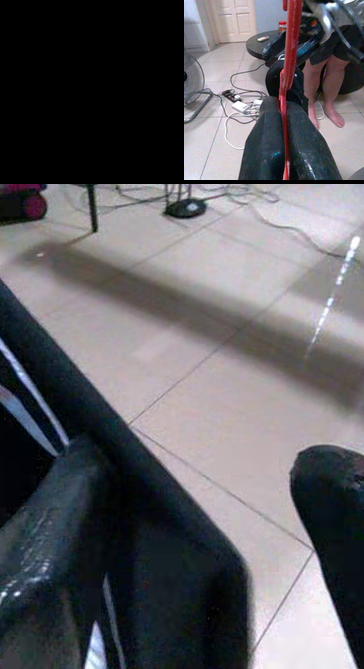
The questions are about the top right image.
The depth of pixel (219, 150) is 93.4 cm.
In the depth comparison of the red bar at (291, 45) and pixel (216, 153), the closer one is the red bar at (291, 45).
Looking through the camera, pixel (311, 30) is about 23.7 cm away.
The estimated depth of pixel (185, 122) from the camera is 110.0 cm.
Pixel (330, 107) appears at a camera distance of 117.4 cm.
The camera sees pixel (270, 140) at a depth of 5.9 cm.
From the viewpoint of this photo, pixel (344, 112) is 119.7 cm away.
